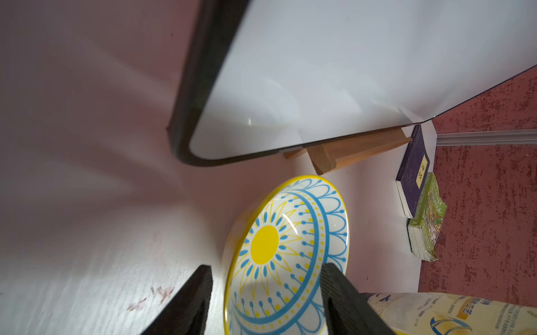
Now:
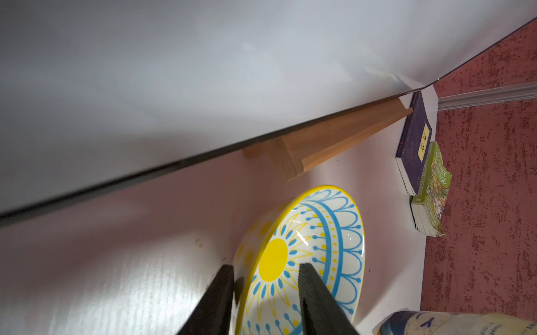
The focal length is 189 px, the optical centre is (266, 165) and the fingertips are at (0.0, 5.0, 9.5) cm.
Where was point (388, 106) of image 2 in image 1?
[392, 134]
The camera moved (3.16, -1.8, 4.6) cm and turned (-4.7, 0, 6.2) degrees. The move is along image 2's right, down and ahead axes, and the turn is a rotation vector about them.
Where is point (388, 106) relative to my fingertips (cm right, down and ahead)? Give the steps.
In image 1: (392, 134)
Lens distortion: small
With the camera's turn undone = (392, 134) rotated by (4.7, 0, -6.2) degrees = (390, 104)
Disparity in x = 390 − 388 = 2 px, too small to triangulate
Depth ≈ 18.2 cm
Right of the camera ≈ 11.8 cm
Down from the camera ≈ -5.4 cm
Offset = (right, down, depth) − fingertips = (11.8, -5.4, 18.2) − (0.0, 5.0, 9.5) = (11.8, -10.4, 8.7) cm
Would closing now pinch that exact spot? no
